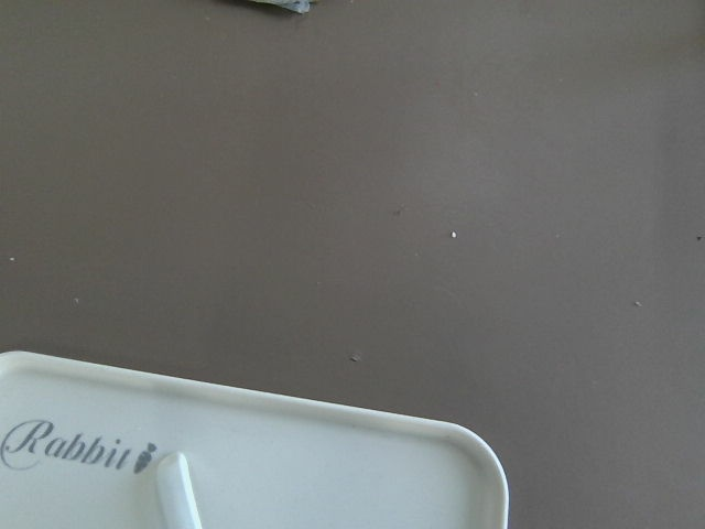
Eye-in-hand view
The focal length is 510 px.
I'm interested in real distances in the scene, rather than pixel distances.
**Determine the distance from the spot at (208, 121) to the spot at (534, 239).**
22.7 cm

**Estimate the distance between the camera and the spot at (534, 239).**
31.4 cm

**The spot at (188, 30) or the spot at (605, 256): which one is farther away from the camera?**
the spot at (188, 30)

